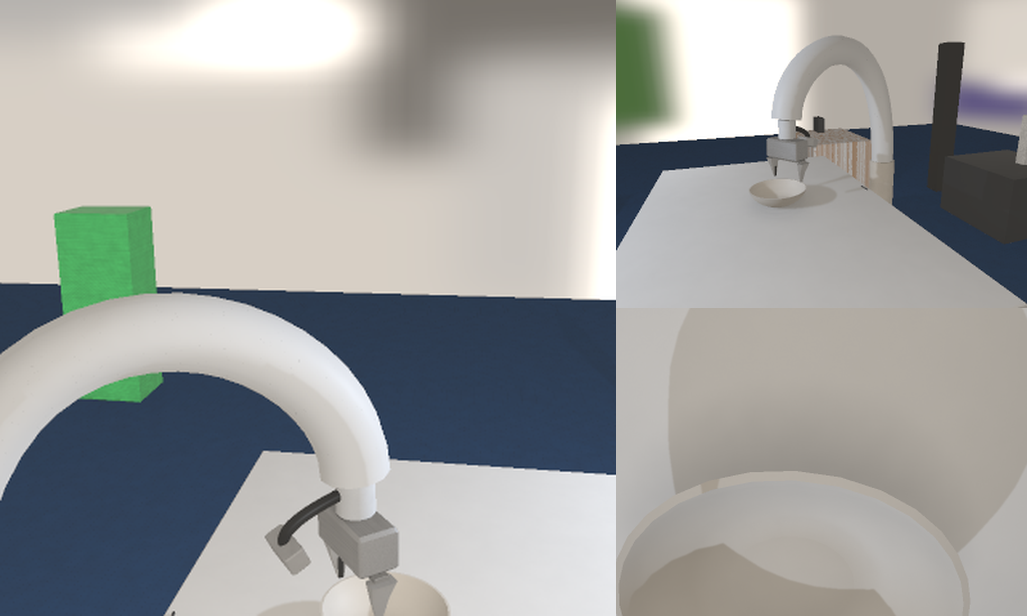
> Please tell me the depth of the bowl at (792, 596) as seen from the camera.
0.159 meters.
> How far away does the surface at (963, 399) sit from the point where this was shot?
0.132 meters.
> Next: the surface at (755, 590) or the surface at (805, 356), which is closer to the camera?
The surface at (805, 356).
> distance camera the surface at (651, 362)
0.123 meters.
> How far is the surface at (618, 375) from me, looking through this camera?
0.123 meters.
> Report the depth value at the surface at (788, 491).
0.125 meters.
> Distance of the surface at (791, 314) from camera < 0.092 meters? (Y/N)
N.
